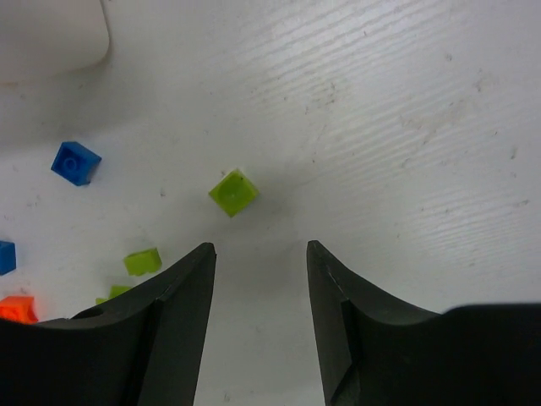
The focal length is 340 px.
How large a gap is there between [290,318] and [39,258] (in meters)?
0.142

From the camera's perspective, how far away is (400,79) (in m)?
0.147

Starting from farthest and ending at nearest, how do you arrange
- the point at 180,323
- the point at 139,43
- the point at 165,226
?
the point at 165,226 → the point at 139,43 → the point at 180,323

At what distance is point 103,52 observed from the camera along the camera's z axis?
14.7cm

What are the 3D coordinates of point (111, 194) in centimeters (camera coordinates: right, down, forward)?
(-8.2, -0.6, 17.0)

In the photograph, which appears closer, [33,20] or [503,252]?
[33,20]

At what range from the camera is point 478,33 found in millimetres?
140

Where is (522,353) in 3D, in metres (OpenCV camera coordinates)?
(0.024, 0.014, 0.031)

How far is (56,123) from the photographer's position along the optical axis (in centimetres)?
16.4

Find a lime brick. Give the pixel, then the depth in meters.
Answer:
[233,192], 0.158 meters

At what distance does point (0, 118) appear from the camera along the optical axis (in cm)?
16.5

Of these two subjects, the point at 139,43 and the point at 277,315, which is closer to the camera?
the point at 139,43

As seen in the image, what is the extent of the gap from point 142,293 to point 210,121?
3.70 inches

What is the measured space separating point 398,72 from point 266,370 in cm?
16.8

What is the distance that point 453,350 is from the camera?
1.38 inches

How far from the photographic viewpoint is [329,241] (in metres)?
0.167

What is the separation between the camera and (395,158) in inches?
6.11

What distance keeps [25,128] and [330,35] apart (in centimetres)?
15.4
